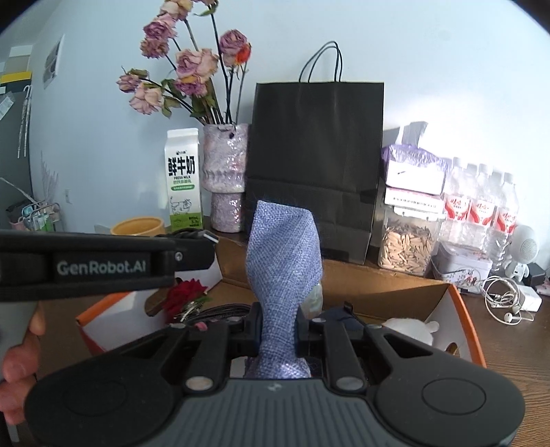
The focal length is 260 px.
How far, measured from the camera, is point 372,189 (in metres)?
0.405

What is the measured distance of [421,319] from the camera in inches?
11.15

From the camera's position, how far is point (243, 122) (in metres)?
0.569

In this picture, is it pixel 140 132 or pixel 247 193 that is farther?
pixel 140 132

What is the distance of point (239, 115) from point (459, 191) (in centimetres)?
52.0

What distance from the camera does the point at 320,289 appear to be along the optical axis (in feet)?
0.900

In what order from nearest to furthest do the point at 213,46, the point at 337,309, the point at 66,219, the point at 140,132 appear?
1. the point at 337,309
2. the point at 213,46
3. the point at 140,132
4. the point at 66,219

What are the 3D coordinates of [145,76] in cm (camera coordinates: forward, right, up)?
(46.7, -32.1, 42.3)

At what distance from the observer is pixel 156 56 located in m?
0.410

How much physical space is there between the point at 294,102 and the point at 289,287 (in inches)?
16.35

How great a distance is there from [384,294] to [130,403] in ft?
0.986

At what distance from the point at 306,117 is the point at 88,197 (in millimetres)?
1180

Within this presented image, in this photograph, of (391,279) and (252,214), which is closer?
(391,279)

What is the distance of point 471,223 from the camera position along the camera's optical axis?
0.399 metres

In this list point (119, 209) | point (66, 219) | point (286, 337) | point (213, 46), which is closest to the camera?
point (286, 337)

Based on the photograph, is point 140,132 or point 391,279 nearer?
point 391,279

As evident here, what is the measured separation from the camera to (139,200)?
844 mm

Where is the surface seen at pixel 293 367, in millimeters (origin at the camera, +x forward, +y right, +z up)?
(96, 7, -49)

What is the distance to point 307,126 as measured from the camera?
0.428m

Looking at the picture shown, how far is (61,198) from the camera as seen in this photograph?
3.981ft

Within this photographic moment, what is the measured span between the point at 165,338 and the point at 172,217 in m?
0.502

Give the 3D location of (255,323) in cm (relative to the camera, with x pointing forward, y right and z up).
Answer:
(10.5, -0.8, -3.2)

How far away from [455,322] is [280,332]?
21.3 cm
